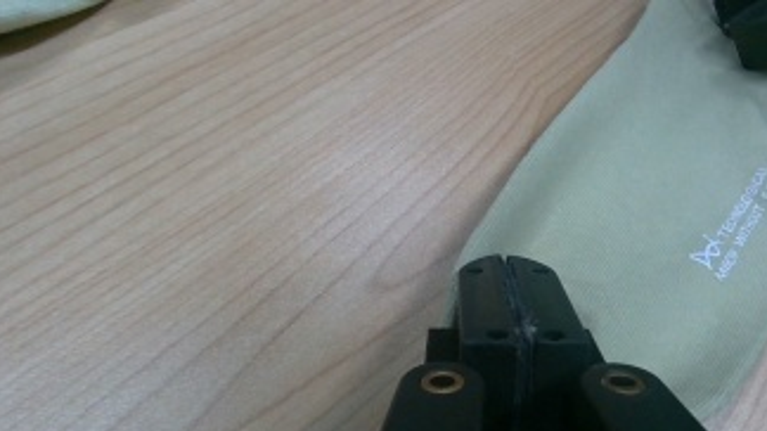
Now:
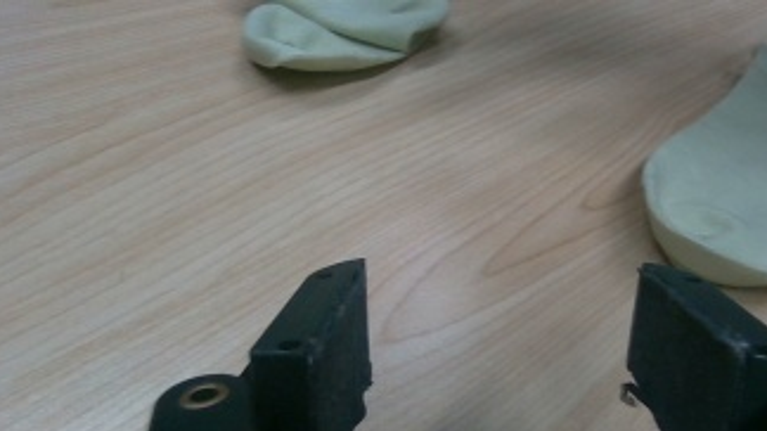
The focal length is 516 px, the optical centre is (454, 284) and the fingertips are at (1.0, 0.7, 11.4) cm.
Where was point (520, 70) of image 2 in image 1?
[306, 16]
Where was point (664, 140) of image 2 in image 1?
[521, 146]
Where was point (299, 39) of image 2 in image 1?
out of view
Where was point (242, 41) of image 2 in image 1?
out of view
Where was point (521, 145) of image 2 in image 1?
[289, 166]
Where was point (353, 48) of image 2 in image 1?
out of view
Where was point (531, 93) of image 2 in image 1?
[319, 60]
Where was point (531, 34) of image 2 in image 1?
out of view
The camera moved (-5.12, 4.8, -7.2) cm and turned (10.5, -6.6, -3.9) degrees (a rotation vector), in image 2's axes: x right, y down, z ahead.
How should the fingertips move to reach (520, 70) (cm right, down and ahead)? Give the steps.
Match in image 1: (306, 16)
Lens distortion: small
Without the rotation = (306, 16) rotated by (-10.5, 6.6, 3.9) degrees = (391, 125)
Parallax in x = 391 − 520 = -129 px
Pixels from centre = 391 − 454 = -63 px
Depth = (focal length × move right − pixels from centre × move ahead) / parallax = (516 × (-5.12) − (-63) × (-7.2)) / (-129) = (-2641.92 − 453.6) / (-129) = -3095.52 / (-129) = 24.0 cm
Right of the camera = (x − centre x) × depth / focal length = (520 − 454) × 24.0 / 516 = 3.1 cm
Down from the camera = (y − centre y) × depth / focal length = (70 − 284) × 24.0 / 516 = -10.0 cm
From the fingertips = (right, down, depth) − fingertips = (3.1, -10.0, 24.0) − (1.0, 0.7, 11.4) = (2.1, -10.7, 12.6) cm
Would closing now pinch that exact spot? no
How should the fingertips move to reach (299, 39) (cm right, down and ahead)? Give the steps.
Match in image 1: out of view, so can't triangulate
Depth by eye ≈ 21.9 cm
Right of the camera ≈ -6.7 cm
Down from the camera ≈ -10.5 cm
From the fingertips = (right, down, depth) − fingertips = (-6.7, -10.5, 21.9) − (1.0, 0.7, 11.4) = (-7.7, -11.2, 10.5) cm
Would closing now pinch that exact spot? no
